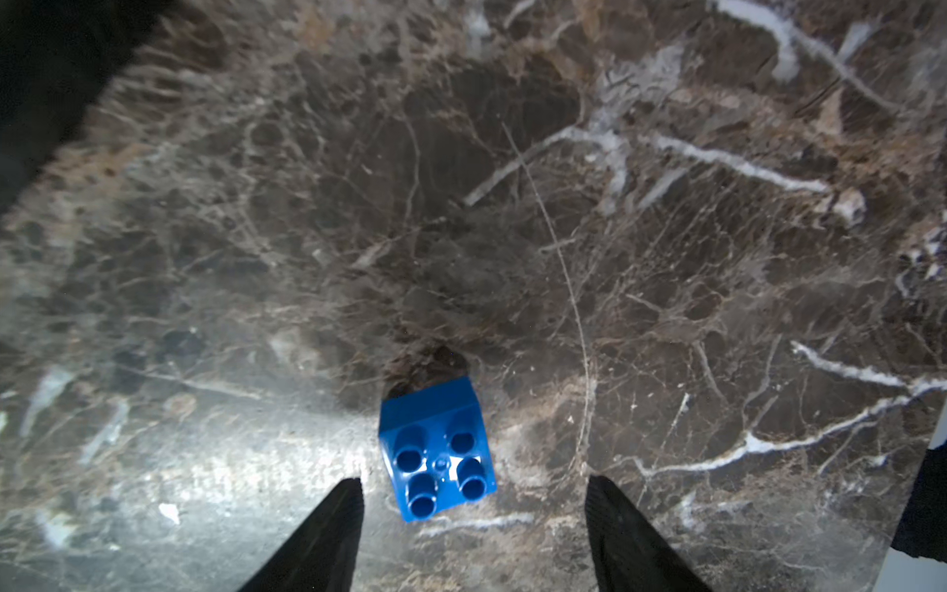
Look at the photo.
If the hand keeps moving straight where it points, how far until the fingertips are level with the small blue brick?
Answer: 0.011 meters.
My hand camera: how far up or down to the small blue brick from my aim?
Answer: 0.010 meters up.
Quick one: lateral offset from the jaws to the small blue brick?
Answer: 0.012 meters to the left.
